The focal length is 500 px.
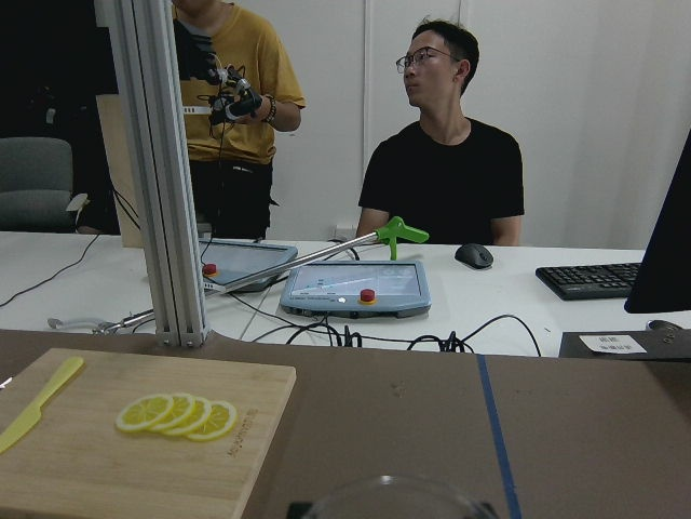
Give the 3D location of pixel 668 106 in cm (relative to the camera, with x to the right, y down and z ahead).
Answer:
(129.5, -60.8, 200.1)

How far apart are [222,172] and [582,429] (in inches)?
54.52

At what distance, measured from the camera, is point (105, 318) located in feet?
3.204

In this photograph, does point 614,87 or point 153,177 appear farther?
point 614,87

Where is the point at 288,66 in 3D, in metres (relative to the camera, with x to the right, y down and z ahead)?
(-0.190, -0.627, 1.637)

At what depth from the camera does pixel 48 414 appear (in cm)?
53.2

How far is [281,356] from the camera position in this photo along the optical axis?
0.656 m

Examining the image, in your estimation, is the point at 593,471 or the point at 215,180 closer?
the point at 593,471

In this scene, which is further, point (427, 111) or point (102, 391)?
point (427, 111)

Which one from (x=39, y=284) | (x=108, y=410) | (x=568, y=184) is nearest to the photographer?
(x=108, y=410)

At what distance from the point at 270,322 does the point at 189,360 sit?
333 millimetres

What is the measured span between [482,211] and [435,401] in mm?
980

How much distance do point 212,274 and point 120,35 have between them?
0.610 metres

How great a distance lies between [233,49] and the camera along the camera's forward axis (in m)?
1.581

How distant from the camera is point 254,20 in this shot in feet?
5.148

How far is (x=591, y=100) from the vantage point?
2.310 meters

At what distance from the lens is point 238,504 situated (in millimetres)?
425

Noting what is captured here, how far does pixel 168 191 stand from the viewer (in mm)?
595

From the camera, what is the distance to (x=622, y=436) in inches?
20.45

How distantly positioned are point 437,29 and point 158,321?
1.078 m

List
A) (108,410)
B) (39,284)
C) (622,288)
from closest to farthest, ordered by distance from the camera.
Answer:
1. (108,410)
2. (622,288)
3. (39,284)

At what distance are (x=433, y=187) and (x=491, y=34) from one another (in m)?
1.188

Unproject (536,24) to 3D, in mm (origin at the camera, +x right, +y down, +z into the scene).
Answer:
(840, -1036, 2214)
